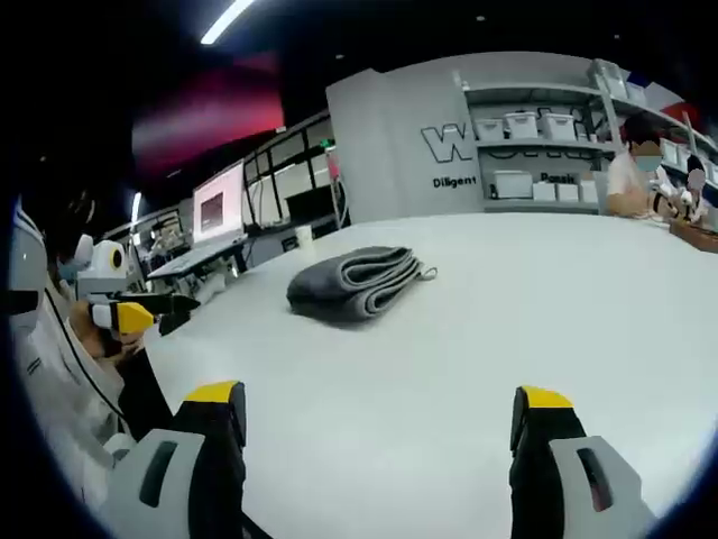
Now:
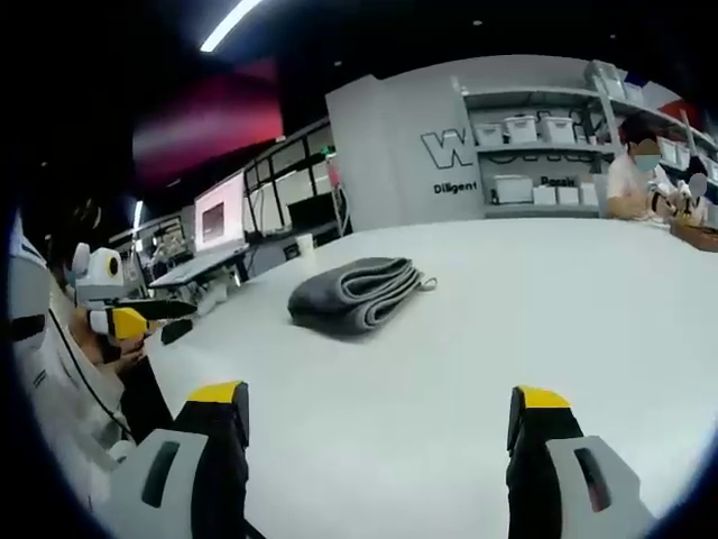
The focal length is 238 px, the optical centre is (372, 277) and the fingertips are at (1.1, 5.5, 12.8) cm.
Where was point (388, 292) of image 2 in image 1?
[388, 280]
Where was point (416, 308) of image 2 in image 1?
[416, 297]
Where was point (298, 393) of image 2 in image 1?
[298, 382]
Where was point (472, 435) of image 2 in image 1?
[474, 429]
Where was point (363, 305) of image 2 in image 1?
[363, 293]
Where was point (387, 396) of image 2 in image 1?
[388, 385]
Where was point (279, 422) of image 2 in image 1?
[279, 413]
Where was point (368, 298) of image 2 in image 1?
[368, 285]
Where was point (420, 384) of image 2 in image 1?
[421, 372]
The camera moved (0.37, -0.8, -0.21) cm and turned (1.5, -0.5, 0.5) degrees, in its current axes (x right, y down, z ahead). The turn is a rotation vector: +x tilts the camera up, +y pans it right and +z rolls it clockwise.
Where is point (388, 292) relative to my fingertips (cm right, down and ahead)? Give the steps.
Same point in image 1: (388, 280)
Lens distortion: small
With the camera's turn undone = (388, 280) rotated by (-1.5, 0.5, -0.5) degrees = (390, 286)
Shift in y = 286 - 292 = -6 px, too small to triangulate
Depth by eye: about 34.8 cm
Right of the camera = (x - centre x) * depth / focal length = (388 - 372) * 34.8 / 238 = 2.3 cm
Down from the camera = (y - centre y) * depth / focal length = (292 - 277) * 34.8 / 238 = 2.2 cm
From the fingertips = (right, down, depth) - fingertips = (2.3, 2.2, 34.8) - (1.1, 5.5, 12.8) = (1.2, -3.3, 22.0) cm
Between the fingers? no
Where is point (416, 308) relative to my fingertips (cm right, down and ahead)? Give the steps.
Same point in image 1: (416, 297)
Lens distortion: small
With the camera's turn undone = (416, 297) rotated by (-1.5, 0.5, -0.5) degrees = (418, 303)
Shift in y = 303 - 308 = -5 px, too small to triangulate
Depth by eye: about 36.4 cm
Right of the camera = (x - centre x) * depth / focal length = (416 - 372) * 36.4 / 238 = 6.7 cm
Down from the camera = (y - centre y) * depth / focal length = (308 - 277) * 36.4 / 238 = 4.7 cm
From the fingertips = (right, down, depth) - fingertips = (6.7, 4.7, 36.4) - (1.1, 5.5, 12.8) = (5.6, -0.8, 23.6) cm
Between the fingers? no
